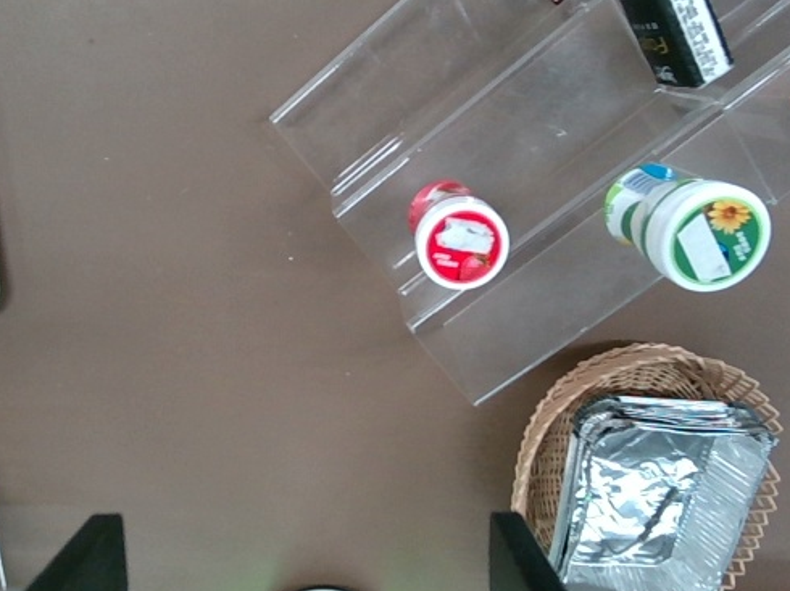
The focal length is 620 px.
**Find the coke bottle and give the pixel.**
I don't see the coke bottle anywhere in the frame.

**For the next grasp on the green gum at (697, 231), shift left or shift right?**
right

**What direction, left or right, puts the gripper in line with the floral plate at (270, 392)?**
I don't see any floral plate in this image.

